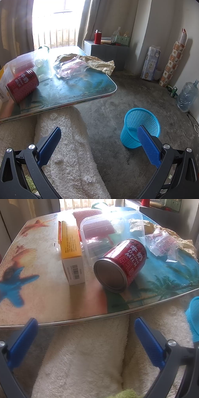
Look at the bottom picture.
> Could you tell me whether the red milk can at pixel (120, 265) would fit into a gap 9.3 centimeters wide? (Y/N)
Y.
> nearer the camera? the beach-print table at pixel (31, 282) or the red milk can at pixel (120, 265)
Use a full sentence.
For the beach-print table at pixel (31, 282) versus the red milk can at pixel (120, 265), closer to the camera is the red milk can.
